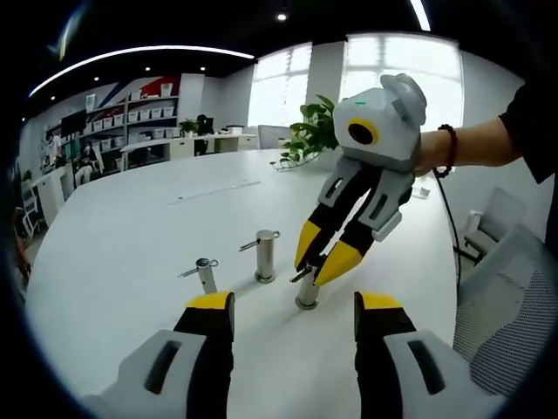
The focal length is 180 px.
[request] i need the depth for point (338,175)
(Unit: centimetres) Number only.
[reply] 18.4
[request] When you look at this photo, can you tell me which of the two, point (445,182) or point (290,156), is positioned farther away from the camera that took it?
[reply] point (445,182)
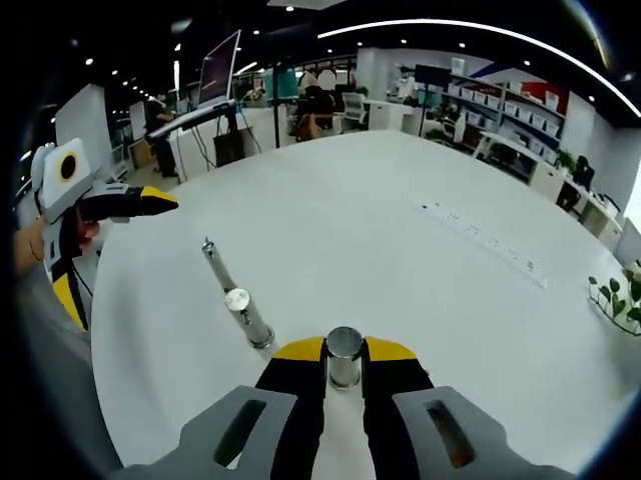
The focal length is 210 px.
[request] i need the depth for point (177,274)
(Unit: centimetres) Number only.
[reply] 22.4
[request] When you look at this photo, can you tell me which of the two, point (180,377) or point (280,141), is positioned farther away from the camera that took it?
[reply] point (280,141)
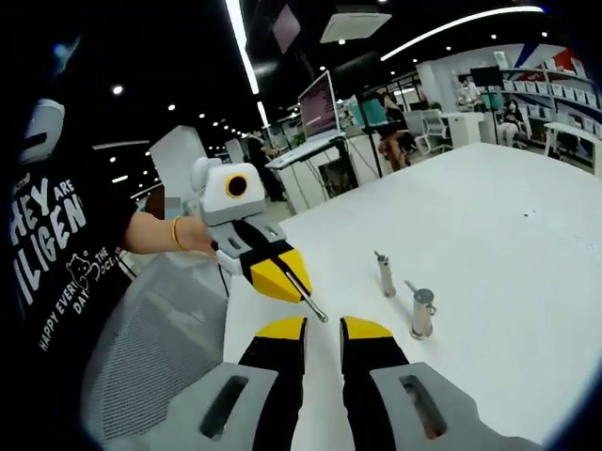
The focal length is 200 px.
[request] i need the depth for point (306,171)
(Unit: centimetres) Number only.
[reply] 209.9
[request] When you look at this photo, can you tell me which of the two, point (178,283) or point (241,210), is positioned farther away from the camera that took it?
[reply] point (178,283)
